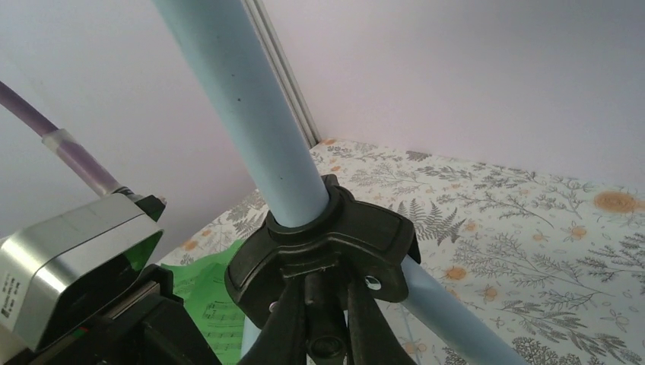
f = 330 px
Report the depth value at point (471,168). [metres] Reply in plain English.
Point (471,168) sits 0.541 m from the camera.
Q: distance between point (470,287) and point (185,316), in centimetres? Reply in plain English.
Measured in 3D, the distance from point (470,287) to point (185,316) is 31.9 cm.
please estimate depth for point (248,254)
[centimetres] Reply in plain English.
In this image, the depth of point (248,254) is roughly 10.1 cm.
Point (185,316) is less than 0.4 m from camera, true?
yes
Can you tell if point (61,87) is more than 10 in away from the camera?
yes
